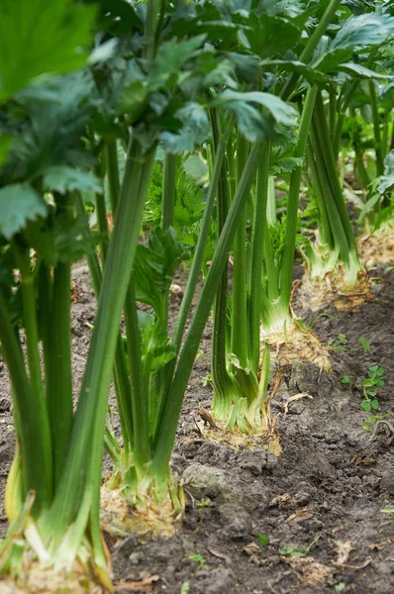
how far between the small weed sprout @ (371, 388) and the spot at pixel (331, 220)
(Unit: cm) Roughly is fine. Approx. 31 cm.
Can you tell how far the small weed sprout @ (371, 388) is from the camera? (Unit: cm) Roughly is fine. Approx. 152 cm.
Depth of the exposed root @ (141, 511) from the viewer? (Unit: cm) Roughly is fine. Approx. 104 cm.
